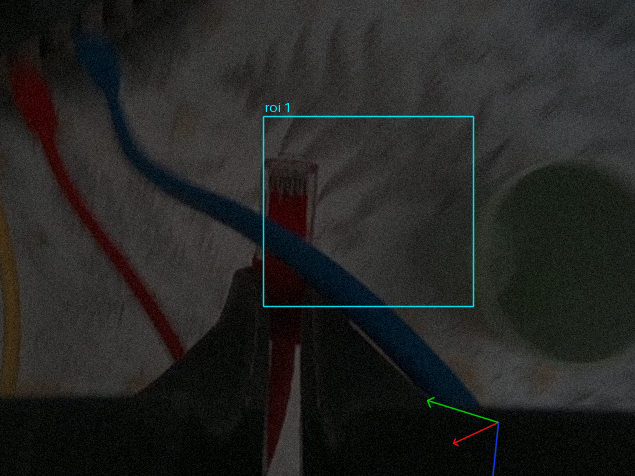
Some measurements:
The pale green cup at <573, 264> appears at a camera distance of 28.3 centimetres.
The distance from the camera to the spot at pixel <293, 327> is 12.7 centimetres.
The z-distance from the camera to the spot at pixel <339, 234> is 33.4 centimetres.
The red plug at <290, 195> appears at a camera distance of 13.8 centimetres.
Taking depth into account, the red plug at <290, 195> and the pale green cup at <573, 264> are 18.7 centimetres apart.
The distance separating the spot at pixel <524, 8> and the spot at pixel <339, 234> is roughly 16.5 centimetres.
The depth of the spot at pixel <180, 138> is 32.4 centimetres.
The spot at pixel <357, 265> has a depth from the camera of 33.5 centimetres.
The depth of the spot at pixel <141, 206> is 32.0 centimetres.
